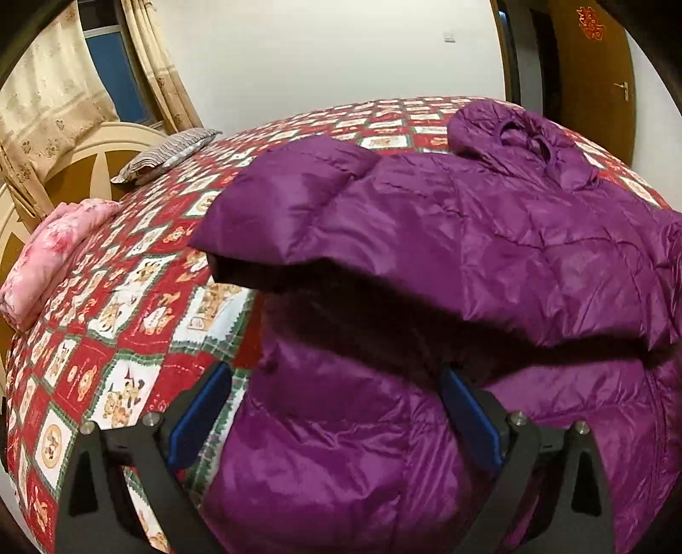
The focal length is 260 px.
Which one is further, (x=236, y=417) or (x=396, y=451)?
(x=236, y=417)

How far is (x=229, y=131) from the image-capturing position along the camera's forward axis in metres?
1.847

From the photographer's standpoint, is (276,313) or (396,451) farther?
(276,313)

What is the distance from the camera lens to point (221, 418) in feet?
0.384

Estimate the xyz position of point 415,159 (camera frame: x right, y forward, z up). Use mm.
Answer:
(80, 225, 128)

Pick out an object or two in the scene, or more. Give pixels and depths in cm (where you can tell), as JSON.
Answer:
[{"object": "pink folded cloth", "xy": [51, 256]}, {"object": "purple hooded puffer jacket", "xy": [490, 239]}, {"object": "striped pillow", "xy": [171, 154], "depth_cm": 94.5}]

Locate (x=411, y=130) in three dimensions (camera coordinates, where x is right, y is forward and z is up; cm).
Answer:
(15.4, 43.6, 32.1)

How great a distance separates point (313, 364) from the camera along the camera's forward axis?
0.352 ft

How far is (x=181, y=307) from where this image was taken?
196 millimetres

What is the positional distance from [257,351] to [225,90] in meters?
2.380

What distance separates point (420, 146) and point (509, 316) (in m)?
0.351

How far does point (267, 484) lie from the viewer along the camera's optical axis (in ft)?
0.261

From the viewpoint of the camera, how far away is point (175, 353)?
0.160m

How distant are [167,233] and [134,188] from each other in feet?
3.756

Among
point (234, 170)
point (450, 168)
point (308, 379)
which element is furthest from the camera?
point (234, 170)

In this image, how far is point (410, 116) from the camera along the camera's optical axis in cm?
55.9

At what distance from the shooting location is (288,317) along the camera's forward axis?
123mm

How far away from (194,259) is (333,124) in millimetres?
587
